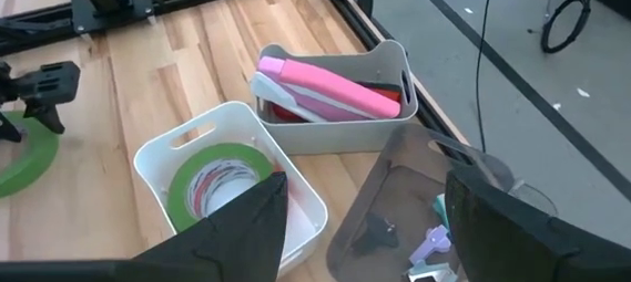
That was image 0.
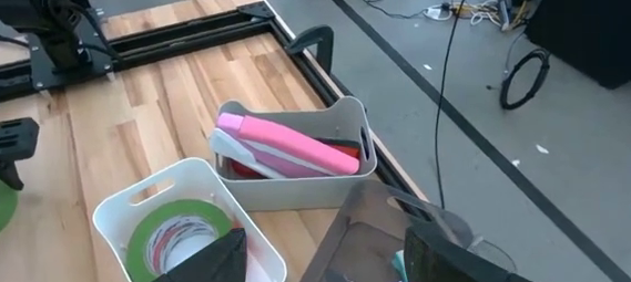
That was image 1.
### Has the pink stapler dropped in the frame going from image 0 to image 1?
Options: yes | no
yes

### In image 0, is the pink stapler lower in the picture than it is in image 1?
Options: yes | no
no

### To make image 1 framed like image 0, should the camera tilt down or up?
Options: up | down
down

